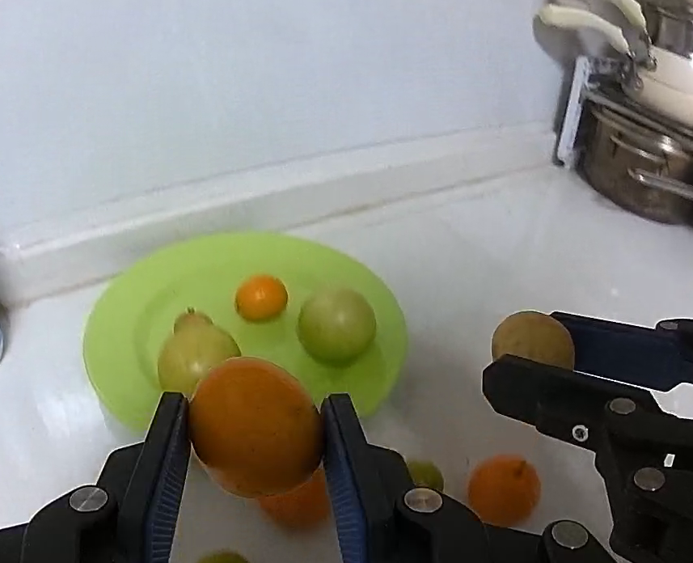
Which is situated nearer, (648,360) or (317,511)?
(648,360)

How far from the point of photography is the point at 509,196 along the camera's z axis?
577mm

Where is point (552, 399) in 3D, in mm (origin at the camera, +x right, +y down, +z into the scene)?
(57, 31, 125)

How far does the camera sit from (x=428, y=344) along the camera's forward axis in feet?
1.18

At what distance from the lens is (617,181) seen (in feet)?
1.92

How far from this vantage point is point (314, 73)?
1.348ft

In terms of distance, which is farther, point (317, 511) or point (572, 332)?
point (317, 511)

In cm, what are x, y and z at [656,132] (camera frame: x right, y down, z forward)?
(40.3, -18.3, 52.4)

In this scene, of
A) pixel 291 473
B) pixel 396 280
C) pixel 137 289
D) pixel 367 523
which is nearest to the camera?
pixel 367 523

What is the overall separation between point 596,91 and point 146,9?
569mm

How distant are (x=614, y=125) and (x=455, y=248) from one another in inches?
12.17

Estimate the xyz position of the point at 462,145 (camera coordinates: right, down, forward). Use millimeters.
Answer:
(140, -158, 561)

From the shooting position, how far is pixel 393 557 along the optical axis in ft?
0.24

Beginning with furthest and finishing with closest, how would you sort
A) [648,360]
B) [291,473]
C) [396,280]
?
1. [396,280]
2. [648,360]
3. [291,473]

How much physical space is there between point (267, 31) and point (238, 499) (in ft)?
1.12

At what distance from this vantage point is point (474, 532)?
0.240 feet

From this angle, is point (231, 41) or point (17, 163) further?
point (231, 41)

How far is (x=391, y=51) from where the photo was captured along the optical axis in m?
0.45

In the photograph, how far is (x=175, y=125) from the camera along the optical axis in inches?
14.33

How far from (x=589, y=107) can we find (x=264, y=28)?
47.3 centimetres

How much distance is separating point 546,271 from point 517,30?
299 mm

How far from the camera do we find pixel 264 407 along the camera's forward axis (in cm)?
10.6

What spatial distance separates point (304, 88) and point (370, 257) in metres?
0.16
